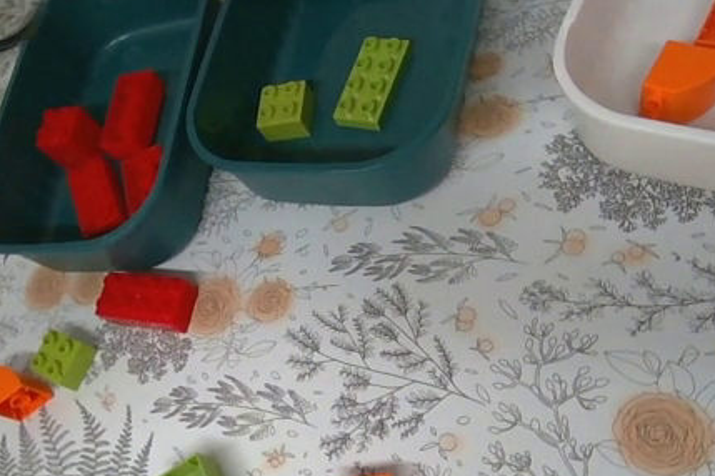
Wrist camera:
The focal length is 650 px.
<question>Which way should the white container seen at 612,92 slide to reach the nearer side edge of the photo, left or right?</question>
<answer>right</answer>
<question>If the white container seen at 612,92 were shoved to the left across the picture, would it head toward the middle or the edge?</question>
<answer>the middle</answer>
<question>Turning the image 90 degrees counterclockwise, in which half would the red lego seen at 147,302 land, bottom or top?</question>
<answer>bottom</answer>
